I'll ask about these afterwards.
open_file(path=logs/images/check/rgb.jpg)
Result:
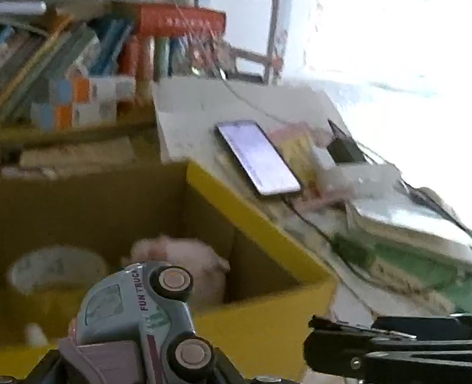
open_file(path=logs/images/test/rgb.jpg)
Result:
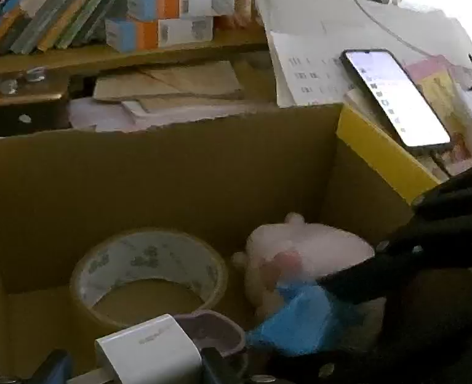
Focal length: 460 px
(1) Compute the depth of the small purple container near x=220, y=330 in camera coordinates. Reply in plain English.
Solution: Roughly 8.5 in from the viewpoint.
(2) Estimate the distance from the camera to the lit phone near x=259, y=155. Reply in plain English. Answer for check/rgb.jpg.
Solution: About 26.4 in from the camera.
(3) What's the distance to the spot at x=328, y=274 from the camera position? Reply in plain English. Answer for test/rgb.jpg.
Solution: 8.7 in from the camera.
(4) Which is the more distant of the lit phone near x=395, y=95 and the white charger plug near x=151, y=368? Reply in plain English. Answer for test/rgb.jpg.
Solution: The lit phone is farther.
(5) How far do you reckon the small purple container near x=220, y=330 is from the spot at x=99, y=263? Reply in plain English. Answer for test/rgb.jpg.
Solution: That's roughly 3.6 in.
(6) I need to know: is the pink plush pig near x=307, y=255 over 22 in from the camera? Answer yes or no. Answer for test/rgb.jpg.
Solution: no
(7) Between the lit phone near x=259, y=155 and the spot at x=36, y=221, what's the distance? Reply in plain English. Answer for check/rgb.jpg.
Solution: Looks like 14.5 in.
